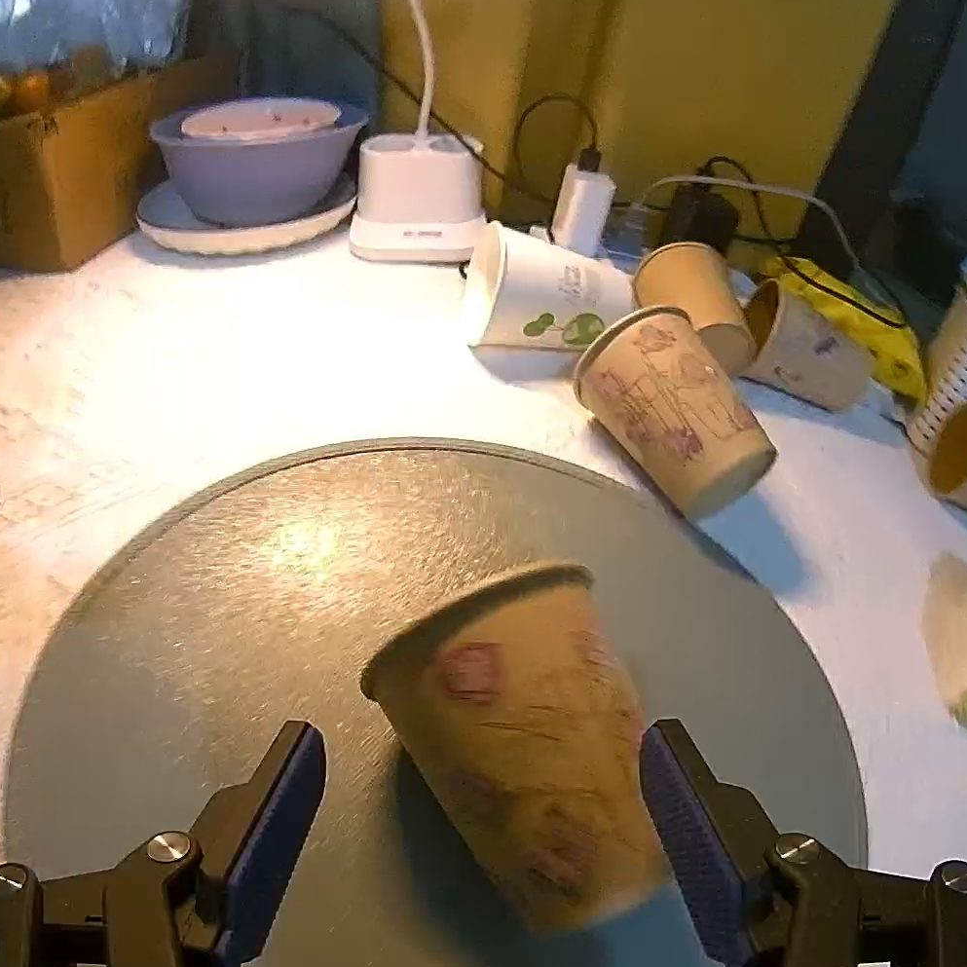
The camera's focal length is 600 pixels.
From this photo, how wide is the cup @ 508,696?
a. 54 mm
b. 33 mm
a
